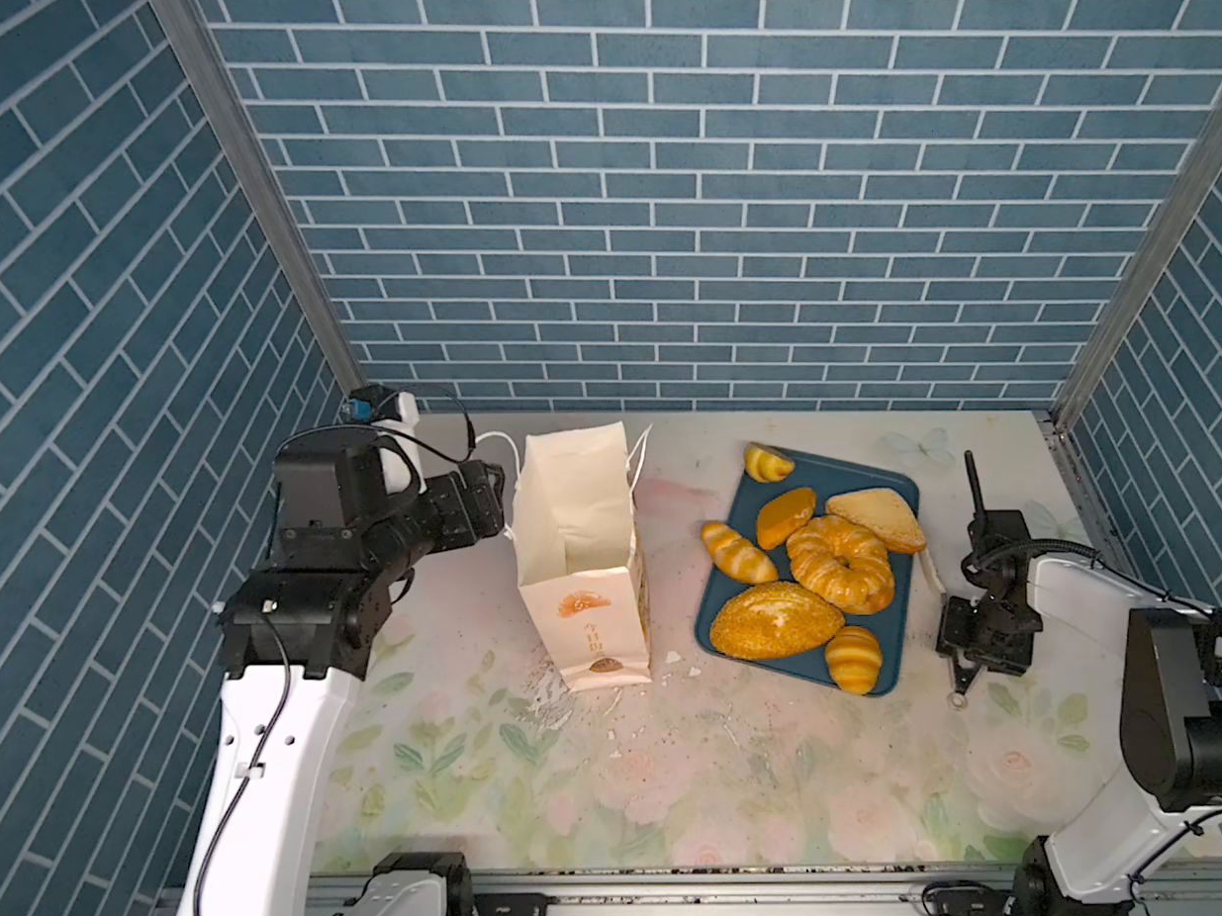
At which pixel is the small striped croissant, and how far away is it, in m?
(855, 657), 0.910 m
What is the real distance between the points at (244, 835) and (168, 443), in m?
0.571
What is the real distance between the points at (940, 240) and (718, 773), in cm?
77.9
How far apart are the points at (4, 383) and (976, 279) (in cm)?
112.2
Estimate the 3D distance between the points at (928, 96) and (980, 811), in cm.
85.0
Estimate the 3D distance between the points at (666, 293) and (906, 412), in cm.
47.9
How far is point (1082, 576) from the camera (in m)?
0.633
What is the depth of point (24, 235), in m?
0.622
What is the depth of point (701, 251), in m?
1.045
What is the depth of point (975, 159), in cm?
94.3
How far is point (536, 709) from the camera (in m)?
0.913
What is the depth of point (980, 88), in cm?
87.6
